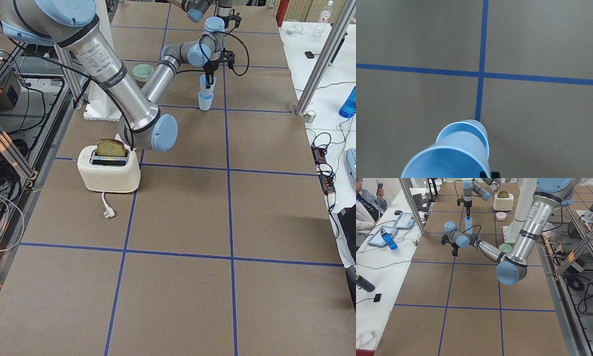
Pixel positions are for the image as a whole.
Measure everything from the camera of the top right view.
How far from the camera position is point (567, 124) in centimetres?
29.4

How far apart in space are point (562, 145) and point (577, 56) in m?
0.15

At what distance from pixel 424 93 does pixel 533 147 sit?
8.85 inches

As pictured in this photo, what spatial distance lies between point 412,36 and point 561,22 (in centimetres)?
27.7

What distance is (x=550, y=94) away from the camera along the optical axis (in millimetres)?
298

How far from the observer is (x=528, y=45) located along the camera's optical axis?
0.30 meters

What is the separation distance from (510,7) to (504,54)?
8.5cm

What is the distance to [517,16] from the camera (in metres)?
0.31

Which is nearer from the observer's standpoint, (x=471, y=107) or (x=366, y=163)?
(x=471, y=107)

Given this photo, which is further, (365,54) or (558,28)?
(365,54)

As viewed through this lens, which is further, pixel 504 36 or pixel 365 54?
pixel 365 54

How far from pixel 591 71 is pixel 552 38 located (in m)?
0.09

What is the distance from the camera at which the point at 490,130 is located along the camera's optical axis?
0.31 meters

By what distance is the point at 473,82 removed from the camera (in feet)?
1.05

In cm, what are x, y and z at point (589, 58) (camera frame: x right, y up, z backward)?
(19.6, 5.0, -28.9)

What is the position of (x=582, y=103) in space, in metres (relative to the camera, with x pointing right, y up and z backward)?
(0.184, -0.025, -0.290)

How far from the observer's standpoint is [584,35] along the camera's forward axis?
29.0 centimetres

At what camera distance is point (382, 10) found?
1.152 feet

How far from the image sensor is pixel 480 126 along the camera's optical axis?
0.951ft

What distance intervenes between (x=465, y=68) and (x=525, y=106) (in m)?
0.13

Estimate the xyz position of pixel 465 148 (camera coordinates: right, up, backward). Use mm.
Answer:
(-8, -54, -154)
